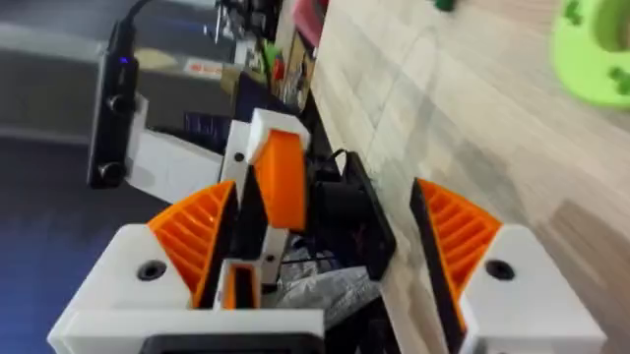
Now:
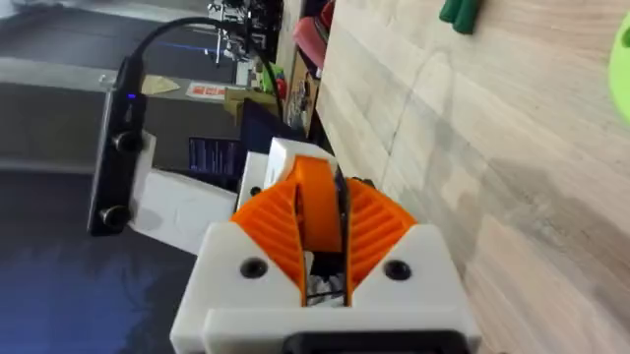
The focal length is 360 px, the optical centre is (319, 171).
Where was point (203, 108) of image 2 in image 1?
[201, 86]
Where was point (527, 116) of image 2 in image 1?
[491, 86]
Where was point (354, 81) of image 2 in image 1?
[347, 58]
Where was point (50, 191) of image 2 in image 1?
[46, 161]
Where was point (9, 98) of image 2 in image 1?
[6, 67]
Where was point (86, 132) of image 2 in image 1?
[83, 104]
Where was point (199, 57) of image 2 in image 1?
[198, 35]
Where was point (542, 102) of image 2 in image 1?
[504, 73]
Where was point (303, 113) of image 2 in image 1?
[299, 93]
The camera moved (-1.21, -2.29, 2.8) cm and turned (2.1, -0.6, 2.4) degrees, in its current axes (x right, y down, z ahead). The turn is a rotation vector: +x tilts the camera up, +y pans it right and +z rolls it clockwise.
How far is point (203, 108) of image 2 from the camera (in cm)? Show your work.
Same point in image 1: (201, 86)
Lens distortion: small
Without the rotation = (201, 86) rotated by (-2.1, 0.6, -2.4) degrees = (203, 105)
Disparity in y = 105 - 108 = -3 px, too small to triangulate
Depth ~ 187.3 cm
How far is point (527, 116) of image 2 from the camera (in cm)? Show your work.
Same point in image 1: (491, 86)
Lens distortion: small
Without the rotation = (491, 86) rotated by (-2.1, 0.6, -2.4) degrees = (491, 92)
Disparity in x = 491 - 527 = -36 px
Pixels from centre = 491 - 319 = 172 px
Depth = (focal length * move right - pixels from centre * move ahead) / disparity = (360 * (-1.21) - 172 * 2.8) / (-36) = (-435.6 - 481.6) / (-36) = -917.2 / (-36) = 25.5 cm
